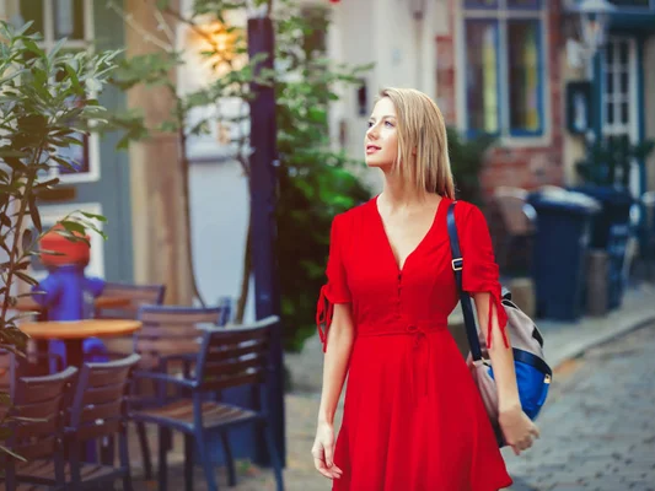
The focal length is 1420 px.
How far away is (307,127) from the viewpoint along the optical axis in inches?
367

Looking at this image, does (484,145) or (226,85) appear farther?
(484,145)

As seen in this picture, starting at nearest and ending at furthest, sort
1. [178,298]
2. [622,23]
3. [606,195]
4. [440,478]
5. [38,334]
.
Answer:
[440,478] → [38,334] → [178,298] → [606,195] → [622,23]

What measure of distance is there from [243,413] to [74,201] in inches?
151

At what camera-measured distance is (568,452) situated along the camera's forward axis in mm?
7981

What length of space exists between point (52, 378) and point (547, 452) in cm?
362

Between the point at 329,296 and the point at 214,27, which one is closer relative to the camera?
the point at 329,296

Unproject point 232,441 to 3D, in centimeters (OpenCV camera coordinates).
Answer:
(-51, 106, 770)

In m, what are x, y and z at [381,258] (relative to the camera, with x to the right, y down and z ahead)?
(0.15, 0.04, 3.90)

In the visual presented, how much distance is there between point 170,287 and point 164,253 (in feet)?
0.88

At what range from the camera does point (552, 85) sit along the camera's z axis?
60.4ft

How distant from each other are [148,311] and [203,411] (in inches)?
35.9

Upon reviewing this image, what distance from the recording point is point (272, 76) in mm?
7387

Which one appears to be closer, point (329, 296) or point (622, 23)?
point (329, 296)

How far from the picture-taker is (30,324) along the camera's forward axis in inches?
288

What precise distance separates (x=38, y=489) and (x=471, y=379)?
218 centimetres

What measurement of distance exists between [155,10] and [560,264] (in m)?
5.02

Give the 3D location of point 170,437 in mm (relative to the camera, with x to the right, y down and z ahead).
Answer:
(-846, 1035, 7659)

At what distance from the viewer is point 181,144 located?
28.3 feet

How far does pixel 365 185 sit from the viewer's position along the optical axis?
42.2 ft

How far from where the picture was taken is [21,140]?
452 cm

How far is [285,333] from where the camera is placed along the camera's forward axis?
10590 millimetres

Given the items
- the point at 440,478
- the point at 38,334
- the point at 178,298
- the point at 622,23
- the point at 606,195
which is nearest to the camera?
the point at 440,478
